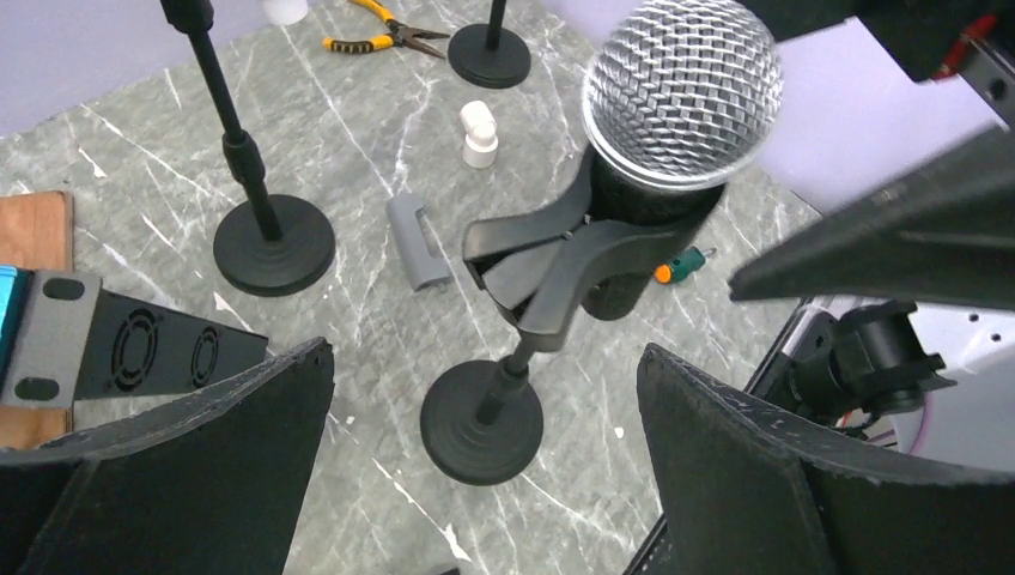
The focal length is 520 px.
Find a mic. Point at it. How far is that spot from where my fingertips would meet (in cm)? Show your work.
Where the fingertips would meet: at (485, 351), depth ≈ 14.9 cm
Mic: at (681, 89), depth ≈ 12.7 cm
Forward = object depth - fingertip depth = 12.7 - 14.9 = -2.2 cm
Right of the fingertips ≈ 4.9 cm
Down from the fingertips ≈ -6.7 cm
Total distance = √(forward² + right² + down²) = √((-2.2)² + 4.9² + (-6.7)²) = 8.6 cm
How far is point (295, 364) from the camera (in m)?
0.122
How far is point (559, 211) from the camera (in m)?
0.178
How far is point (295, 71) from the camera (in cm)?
61.4
